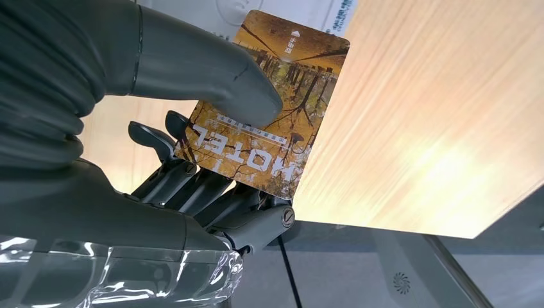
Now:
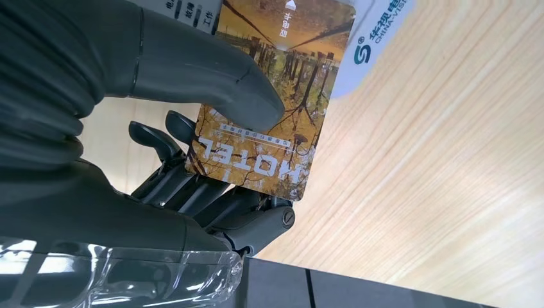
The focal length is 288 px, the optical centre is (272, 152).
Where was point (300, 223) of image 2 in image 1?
hidden
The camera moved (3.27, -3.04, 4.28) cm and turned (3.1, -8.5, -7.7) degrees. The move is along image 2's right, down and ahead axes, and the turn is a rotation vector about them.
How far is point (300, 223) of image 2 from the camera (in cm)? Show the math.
Same point in image 1: hidden, so can't triangulate
Estimated depth: about 33.1 cm
